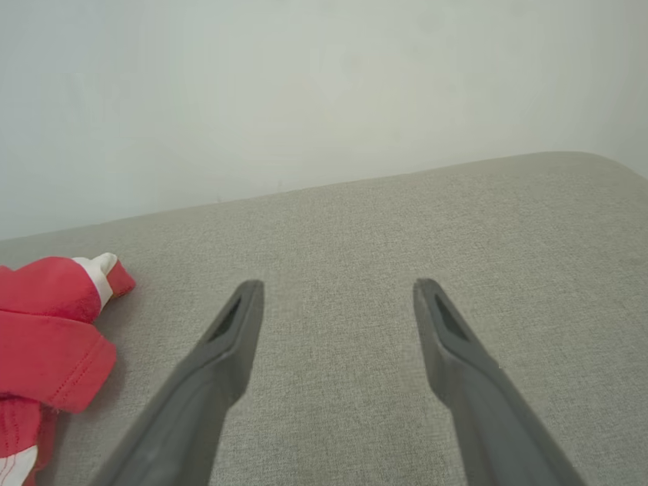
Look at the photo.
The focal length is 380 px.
How much distance separates the camera from the point at [479, 454]?
A. 124 mm
B. 466 mm
C. 240 mm
D. 64 mm
D.
Could you check if the point at [353, 144] is closer to the camera than 870 mm?
A. No
B. Yes
B.
Estimate the distance from the camera to the point at [151, 1].
A. 1383 mm
B. 276 mm
C. 473 mm
D. 808 mm
C.
Which is nearest the camera out of the point at [646, 71] and the point at [224, 207]?
A. the point at [224, 207]
B. the point at [646, 71]
A.
Where along the depth axis is the point at [463, 7], counting from the camera?
A. 1176 mm
B. 749 mm
C. 478 mm
C.
What's the length of the vector from the point at [353, 144] to the point at [646, 71]?
A. 263 mm
B. 1351 mm
C. 454 mm
D. 783 mm
C.
How far away does the point at [539, 31] sit from the point where this was shot?
A. 492 mm
B. 327 mm
A.
